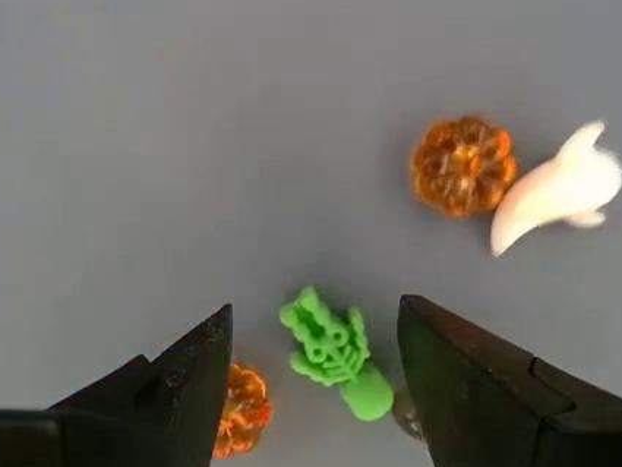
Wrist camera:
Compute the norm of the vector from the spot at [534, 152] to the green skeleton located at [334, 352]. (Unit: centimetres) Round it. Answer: Roughly 7 cm.
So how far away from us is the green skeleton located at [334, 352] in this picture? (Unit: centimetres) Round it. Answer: Its depth is about 12 cm.
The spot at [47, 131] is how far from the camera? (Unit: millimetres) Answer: Maybe 115 mm.
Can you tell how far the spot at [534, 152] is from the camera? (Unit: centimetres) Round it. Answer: About 13 cm from the camera.
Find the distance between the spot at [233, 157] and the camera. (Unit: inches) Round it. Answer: Around 5 in.
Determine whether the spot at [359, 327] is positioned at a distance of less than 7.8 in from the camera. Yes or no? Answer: yes
